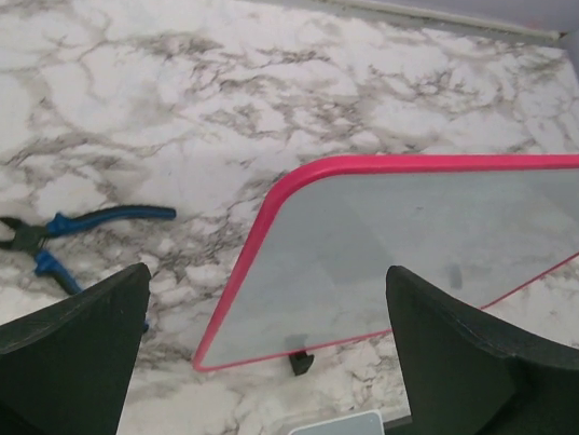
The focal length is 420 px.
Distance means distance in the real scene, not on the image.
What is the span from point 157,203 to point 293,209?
0.893 feet

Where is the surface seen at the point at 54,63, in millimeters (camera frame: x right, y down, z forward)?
(-233, -153, 415)

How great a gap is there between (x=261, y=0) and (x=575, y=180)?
441 mm

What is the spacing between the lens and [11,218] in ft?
1.145

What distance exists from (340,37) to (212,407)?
1.577 ft

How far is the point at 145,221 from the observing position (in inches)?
15.95

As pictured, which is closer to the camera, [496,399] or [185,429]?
[496,399]

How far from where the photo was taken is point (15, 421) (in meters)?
0.075

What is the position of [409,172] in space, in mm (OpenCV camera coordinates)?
(50, -19, 177)

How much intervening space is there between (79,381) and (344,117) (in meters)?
0.484

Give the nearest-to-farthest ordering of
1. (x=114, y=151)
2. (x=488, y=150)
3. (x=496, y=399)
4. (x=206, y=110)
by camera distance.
(x=496, y=399) < (x=114, y=151) < (x=206, y=110) < (x=488, y=150)

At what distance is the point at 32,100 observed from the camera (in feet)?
1.302

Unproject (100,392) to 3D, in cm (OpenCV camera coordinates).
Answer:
(-5.0, 4.6, 10.9)

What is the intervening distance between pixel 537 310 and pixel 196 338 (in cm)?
46.0

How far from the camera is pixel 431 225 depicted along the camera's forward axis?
236 millimetres

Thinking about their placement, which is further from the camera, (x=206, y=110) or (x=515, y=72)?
(x=515, y=72)

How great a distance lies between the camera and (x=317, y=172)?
159 millimetres

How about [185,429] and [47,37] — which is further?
[47,37]

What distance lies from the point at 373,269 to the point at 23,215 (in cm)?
30.5

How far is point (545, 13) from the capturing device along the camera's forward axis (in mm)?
744

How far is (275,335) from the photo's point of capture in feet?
1.097

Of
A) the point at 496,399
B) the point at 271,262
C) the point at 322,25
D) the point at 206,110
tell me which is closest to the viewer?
the point at 496,399

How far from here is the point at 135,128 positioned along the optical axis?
16.84 inches
